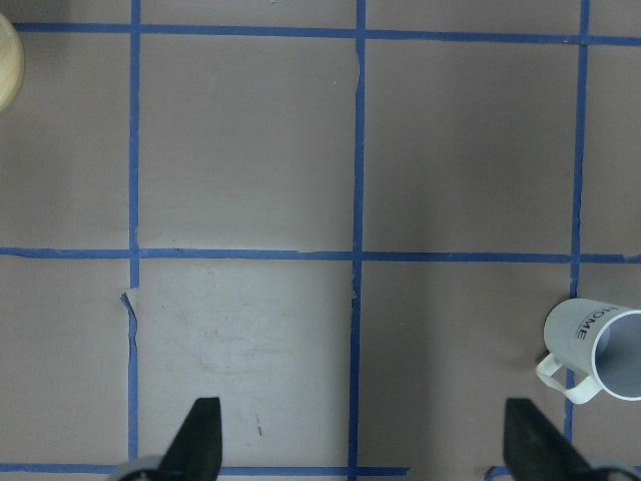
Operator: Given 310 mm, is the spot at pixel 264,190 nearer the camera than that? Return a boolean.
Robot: False
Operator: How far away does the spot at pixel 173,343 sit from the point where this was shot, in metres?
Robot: 0.505 m.
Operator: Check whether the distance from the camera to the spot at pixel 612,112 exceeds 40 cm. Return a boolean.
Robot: True
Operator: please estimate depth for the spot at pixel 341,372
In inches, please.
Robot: 20.1 in.
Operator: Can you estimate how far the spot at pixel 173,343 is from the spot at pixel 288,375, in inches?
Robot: 5.1 in.
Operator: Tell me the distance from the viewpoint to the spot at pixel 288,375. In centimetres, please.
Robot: 50.9 cm.
